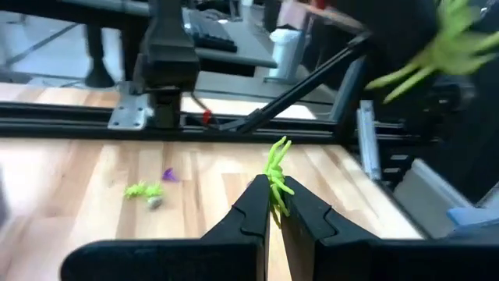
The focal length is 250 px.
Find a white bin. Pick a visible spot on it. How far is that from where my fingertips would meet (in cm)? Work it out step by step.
Where the fingertips would meet: pixel (275, 187), depth: about 11.0 cm
White bin: pixel (284, 37), depth: about 304.3 cm
Forward = object depth - fingertip depth = 304.3 - 11.0 = 293.3 cm
Right of the fingertips: about 39.1 cm
Down from the fingertips: about -128.7 cm
Distance = sqrt(forward^2 + right^2 + down^2) = sqrt(293.3^2 + 39.1^2 + (-128.7)^2) = 322.7 cm
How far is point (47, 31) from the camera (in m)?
3.074
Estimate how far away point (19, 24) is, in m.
3.033
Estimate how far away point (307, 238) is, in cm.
6.5
